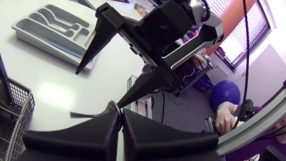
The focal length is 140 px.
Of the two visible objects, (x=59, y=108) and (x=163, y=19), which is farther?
(x=59, y=108)

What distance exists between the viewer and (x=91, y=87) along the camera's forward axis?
1.429 ft

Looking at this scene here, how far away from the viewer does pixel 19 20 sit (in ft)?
1.050

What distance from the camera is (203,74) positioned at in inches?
73.85

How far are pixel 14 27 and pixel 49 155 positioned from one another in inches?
20.74

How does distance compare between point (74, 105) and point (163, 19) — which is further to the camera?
point (74, 105)

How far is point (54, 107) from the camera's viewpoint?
318mm

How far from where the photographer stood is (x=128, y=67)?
24.60 inches

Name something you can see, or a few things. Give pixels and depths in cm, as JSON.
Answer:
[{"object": "grey organizer", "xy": [62, 28], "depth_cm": 51.6}]

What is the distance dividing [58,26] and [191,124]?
2.016 m

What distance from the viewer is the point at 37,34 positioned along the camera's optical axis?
1.328 ft

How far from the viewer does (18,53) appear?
31.3 cm

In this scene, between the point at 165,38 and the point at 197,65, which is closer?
the point at 165,38

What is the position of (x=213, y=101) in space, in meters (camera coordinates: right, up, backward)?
(1.511, -0.455, -2.624)

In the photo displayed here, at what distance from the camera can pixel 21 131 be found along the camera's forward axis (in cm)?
17.7

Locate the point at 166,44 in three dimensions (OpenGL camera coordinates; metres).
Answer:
(0.032, 0.047, -0.174)

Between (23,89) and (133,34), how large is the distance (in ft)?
0.751

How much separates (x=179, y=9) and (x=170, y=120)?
169.1cm
